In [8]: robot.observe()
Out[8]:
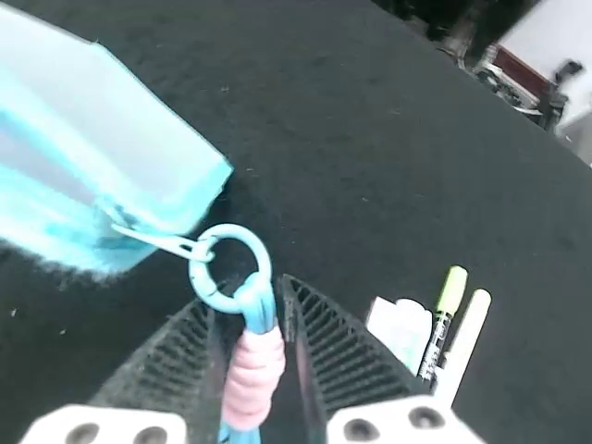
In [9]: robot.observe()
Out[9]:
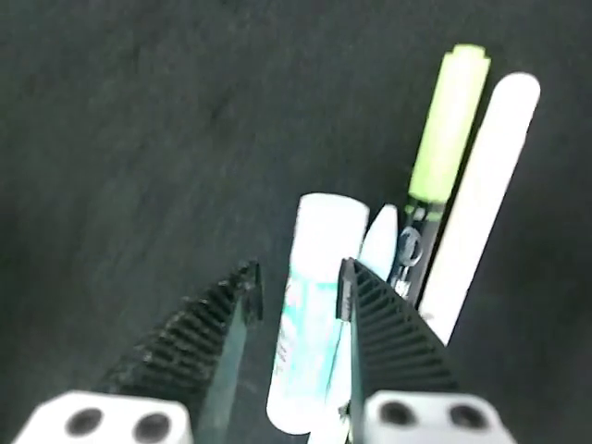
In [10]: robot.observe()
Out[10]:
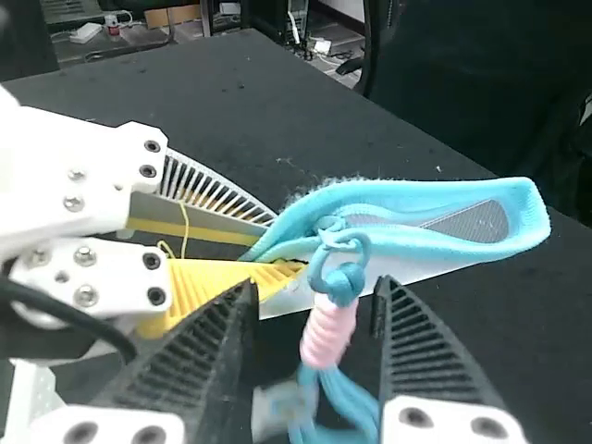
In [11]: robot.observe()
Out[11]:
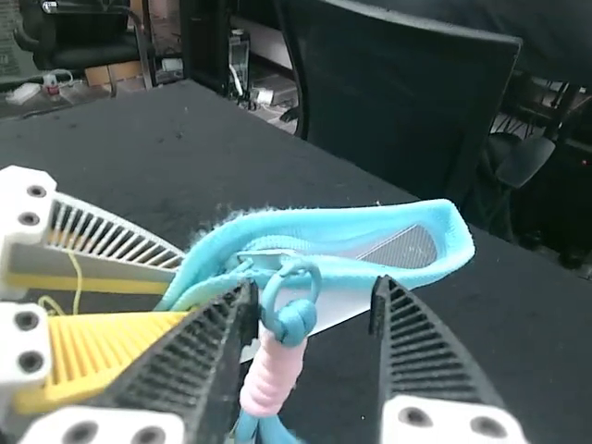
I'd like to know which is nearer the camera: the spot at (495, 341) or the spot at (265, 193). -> The spot at (495, 341)
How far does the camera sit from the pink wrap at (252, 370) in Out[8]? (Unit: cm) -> 13 cm
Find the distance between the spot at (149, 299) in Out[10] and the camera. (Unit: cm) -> 13 cm
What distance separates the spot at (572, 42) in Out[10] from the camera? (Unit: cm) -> 57 cm
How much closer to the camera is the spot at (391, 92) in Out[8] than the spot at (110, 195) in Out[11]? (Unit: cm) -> 9 cm
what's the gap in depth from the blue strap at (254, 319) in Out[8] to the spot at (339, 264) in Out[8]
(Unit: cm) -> 16 cm
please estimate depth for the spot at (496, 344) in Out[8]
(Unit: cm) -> 30 cm
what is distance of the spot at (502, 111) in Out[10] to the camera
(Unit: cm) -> 69 cm
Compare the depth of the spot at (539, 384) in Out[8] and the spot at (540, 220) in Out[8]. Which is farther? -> The spot at (540, 220) in Out[8]
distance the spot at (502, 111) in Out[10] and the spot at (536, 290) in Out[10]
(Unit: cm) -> 43 cm
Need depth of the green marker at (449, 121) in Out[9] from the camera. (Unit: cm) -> 11 cm
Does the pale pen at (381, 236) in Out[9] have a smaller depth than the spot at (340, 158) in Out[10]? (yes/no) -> Yes
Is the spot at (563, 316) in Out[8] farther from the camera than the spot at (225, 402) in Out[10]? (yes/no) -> Yes
